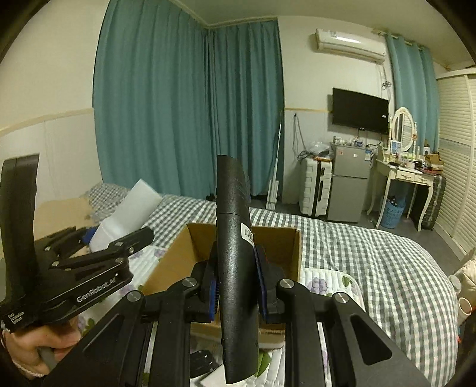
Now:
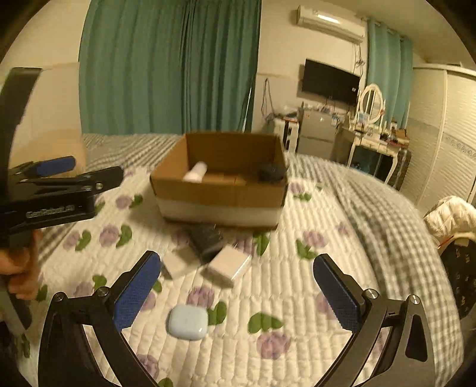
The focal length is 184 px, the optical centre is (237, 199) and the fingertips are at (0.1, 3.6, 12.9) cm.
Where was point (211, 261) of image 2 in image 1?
[203, 379]
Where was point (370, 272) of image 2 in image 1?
out of view
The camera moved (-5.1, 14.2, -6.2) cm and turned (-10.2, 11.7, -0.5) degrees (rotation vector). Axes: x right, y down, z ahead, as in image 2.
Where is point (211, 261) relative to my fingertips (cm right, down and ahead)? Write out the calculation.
In image 1: (203, 379)
Lens distortion: too large to triangulate
Depth ≈ 26.5 cm
Right of the camera ≈ -4.0 cm
Down from the camera ≈ 9.3 cm
Offset = (right, down, depth) - fingertips = (-4.0, 9.3, 26.5) - (0.1, 3.6, 12.9) = (-4.1, 5.7, 13.6) cm
Between the fingers? no
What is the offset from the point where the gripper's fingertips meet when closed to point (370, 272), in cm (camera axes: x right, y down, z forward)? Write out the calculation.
In image 1: out of view, so can't triangulate
Depth ≈ 22.0 cm
Right of the camera ≈ 21.2 cm
Down from the camera ≈ 11.6 cm
Offset = (right, down, depth) - fingertips = (21.2, 11.6, 22.0) - (0.1, 3.6, 12.9) = (21.1, 8.0, 9.1) cm
Between the fingers? no
